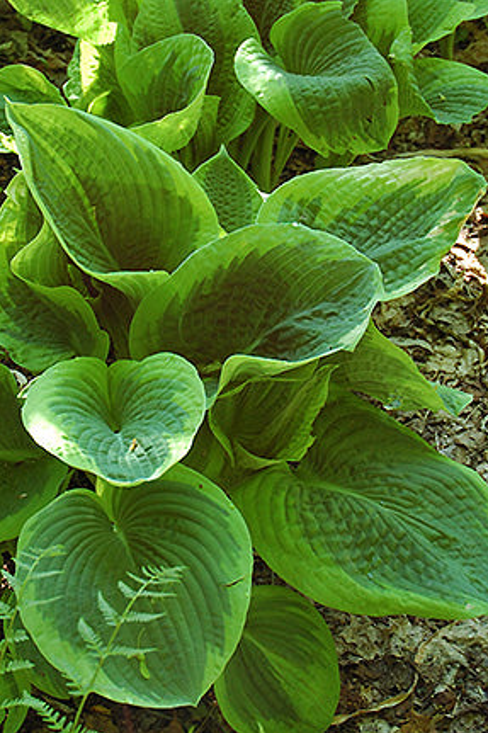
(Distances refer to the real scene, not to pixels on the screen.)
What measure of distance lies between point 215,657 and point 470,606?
0.29 metres

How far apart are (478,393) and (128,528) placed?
3.12 feet

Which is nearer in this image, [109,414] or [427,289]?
[109,414]

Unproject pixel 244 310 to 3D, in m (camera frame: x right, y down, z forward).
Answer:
(0.00, -0.07, 1.28)

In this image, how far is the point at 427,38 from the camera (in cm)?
200

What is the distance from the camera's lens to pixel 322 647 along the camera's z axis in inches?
54.3

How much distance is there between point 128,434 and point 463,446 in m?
0.90

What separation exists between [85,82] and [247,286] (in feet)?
2.18

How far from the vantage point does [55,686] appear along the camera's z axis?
128 centimetres

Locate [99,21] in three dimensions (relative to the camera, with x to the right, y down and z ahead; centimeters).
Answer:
(-25, -59, 179)

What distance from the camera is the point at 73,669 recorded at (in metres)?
1.04

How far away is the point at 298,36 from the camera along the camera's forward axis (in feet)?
5.67

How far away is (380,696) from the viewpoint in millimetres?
1512

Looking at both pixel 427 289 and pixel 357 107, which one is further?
pixel 427 289

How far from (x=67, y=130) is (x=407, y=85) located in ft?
2.94

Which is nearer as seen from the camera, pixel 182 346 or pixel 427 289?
pixel 182 346

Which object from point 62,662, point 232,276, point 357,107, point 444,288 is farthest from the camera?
point 444,288

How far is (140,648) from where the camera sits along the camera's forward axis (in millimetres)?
1098

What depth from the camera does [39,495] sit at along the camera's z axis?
1297 millimetres

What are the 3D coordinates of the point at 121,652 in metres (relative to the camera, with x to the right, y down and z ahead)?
(-0.11, 0.25, 0.96)

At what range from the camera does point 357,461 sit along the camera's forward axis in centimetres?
136

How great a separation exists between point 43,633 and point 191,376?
0.30 m

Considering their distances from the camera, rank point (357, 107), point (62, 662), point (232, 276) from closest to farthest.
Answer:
point (62, 662), point (232, 276), point (357, 107)
